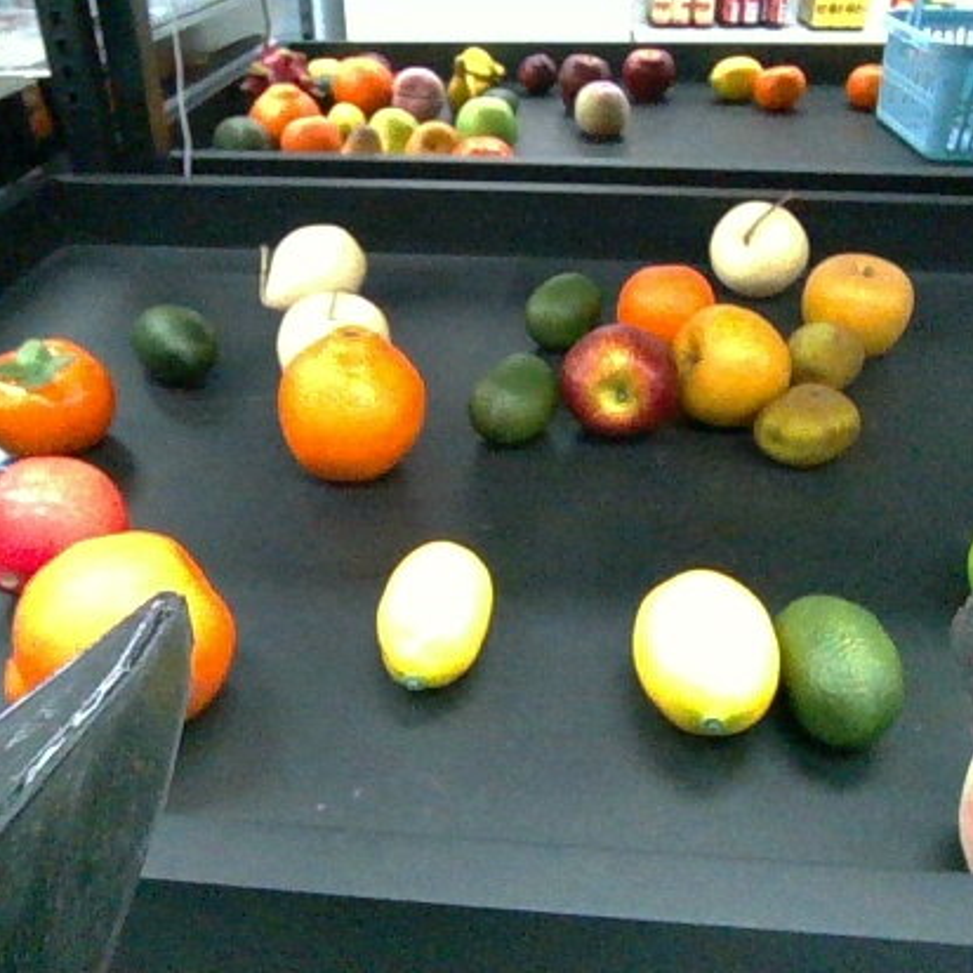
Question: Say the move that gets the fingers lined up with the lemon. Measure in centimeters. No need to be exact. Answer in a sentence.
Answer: That's 9 centimetres to the right and 24 centimetres down.

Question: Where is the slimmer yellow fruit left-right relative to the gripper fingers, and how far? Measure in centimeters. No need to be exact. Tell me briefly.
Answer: Estimate: 4 centimetres to the left.

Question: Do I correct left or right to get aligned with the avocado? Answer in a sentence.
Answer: The answer is right.

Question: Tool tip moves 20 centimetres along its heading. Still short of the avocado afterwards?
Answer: yes

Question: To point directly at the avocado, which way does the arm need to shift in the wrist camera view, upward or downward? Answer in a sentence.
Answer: Go down to aim at the avocado.

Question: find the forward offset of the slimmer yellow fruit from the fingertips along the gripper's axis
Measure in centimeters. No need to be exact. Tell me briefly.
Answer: Looks like 29 centimetres.

